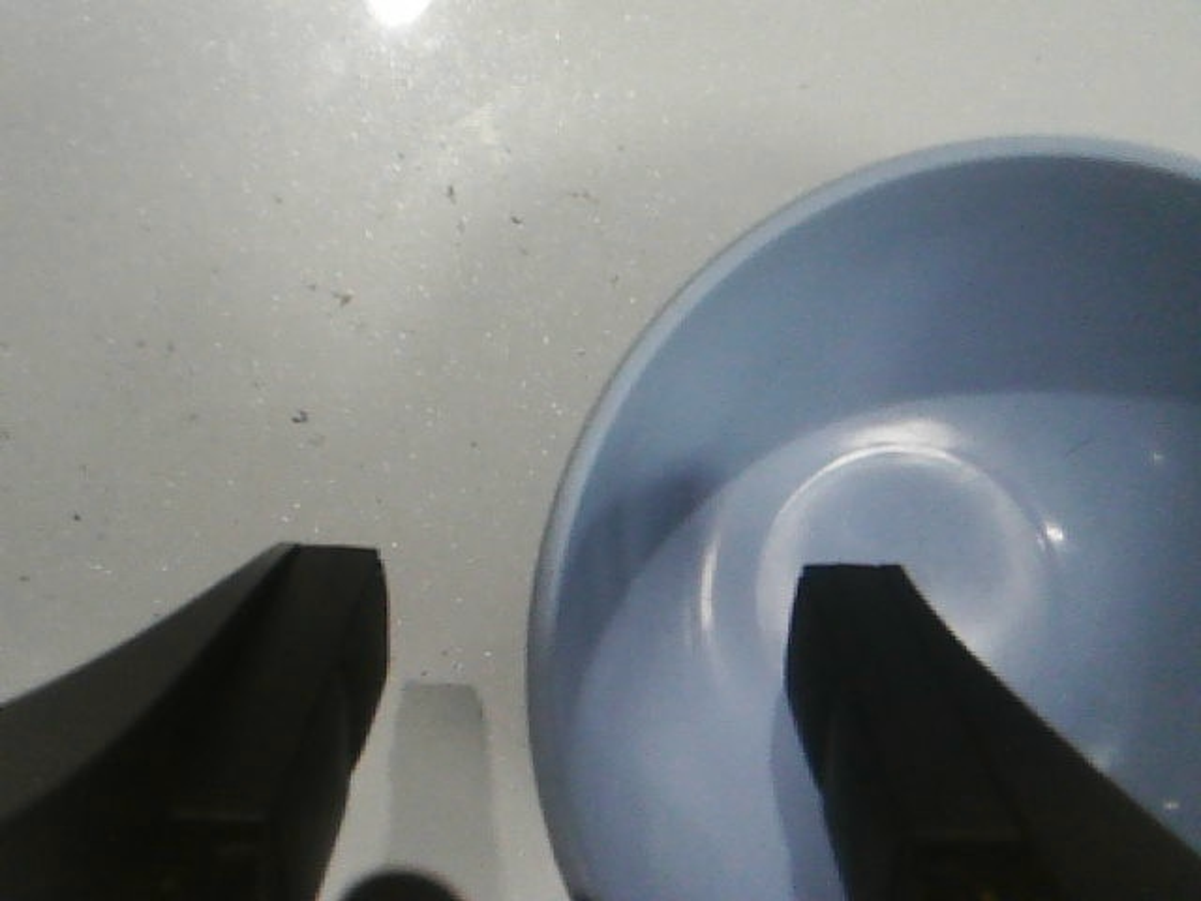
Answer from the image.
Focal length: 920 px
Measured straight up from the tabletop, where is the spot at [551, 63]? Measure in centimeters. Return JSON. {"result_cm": 0.0}
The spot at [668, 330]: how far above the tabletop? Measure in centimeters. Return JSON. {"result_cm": 5.5}
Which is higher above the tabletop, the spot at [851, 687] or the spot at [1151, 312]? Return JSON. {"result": "spot at [851, 687]"}
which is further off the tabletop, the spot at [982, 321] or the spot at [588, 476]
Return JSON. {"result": "spot at [588, 476]"}
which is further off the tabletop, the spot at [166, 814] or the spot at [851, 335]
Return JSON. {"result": "spot at [166, 814]"}
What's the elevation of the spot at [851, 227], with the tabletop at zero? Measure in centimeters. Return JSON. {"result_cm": 4.8}
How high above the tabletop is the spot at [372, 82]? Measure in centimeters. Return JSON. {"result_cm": 0.0}
